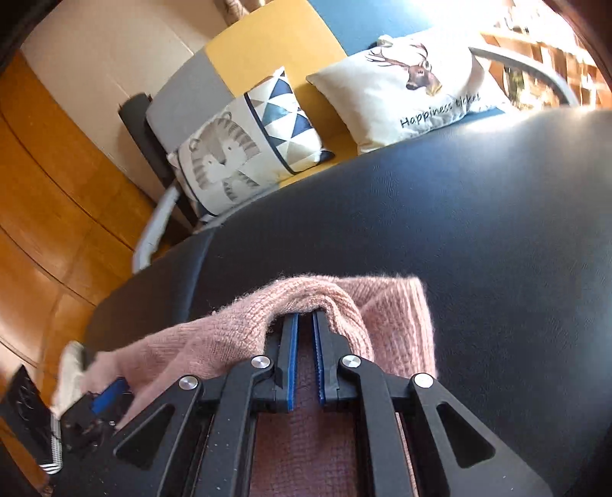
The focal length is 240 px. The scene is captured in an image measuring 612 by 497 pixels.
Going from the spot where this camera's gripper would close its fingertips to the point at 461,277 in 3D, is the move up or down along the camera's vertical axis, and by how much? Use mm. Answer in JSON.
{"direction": "up", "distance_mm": 24}

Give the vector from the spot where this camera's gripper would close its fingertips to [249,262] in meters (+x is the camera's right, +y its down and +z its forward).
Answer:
(-0.054, -0.031, 0.105)

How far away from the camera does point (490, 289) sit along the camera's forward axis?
103 mm

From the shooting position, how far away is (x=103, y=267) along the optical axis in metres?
0.840

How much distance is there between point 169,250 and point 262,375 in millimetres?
368

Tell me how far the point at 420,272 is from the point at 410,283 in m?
0.019

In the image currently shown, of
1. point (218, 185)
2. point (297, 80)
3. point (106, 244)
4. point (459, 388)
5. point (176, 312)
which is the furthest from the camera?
point (106, 244)

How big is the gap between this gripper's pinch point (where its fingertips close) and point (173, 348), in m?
0.092

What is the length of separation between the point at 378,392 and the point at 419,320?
0.198 ft

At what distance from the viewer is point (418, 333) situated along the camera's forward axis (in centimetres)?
10.4

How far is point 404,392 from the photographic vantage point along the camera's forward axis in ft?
0.212

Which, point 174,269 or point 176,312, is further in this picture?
point 174,269

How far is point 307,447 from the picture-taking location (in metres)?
0.081

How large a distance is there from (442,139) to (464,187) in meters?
0.075

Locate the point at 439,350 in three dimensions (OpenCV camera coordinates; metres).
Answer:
(0.074, 0.051, 0.105)

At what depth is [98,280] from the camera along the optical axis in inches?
31.39

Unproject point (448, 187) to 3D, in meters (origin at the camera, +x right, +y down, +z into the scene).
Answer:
(0.116, -0.055, 0.155)

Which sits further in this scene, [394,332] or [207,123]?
[207,123]

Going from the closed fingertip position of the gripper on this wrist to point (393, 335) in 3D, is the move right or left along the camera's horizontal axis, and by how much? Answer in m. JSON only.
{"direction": "right", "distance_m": 0.045}

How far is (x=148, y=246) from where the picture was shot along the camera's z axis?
0.609 m

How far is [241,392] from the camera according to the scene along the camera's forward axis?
2.45 inches

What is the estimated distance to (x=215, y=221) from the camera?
0.784 m

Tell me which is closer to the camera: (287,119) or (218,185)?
(287,119)

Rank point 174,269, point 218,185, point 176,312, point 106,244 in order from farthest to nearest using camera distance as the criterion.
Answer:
point 106,244, point 218,185, point 174,269, point 176,312

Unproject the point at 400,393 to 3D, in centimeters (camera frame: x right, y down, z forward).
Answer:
(3.3, 4.6, 6.5)

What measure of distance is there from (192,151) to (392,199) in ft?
2.318

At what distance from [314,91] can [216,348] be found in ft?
2.310
